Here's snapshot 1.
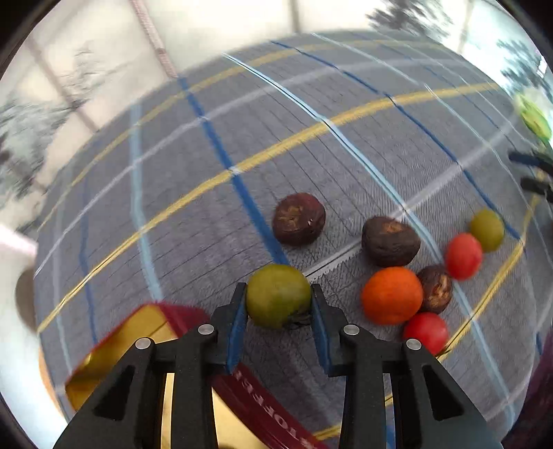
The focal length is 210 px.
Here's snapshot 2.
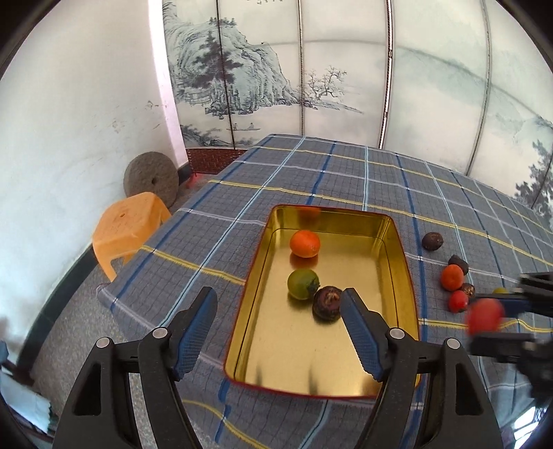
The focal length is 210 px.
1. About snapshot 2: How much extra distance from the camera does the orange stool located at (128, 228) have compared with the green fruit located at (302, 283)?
Around 390 millimeters.
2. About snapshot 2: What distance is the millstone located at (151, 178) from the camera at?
Around 1306 millimeters.
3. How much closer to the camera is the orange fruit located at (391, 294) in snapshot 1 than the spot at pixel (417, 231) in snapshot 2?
222 millimeters.
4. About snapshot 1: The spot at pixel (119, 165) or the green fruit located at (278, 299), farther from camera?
The spot at pixel (119, 165).
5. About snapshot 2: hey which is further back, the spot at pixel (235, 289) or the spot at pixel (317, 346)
The spot at pixel (235, 289).
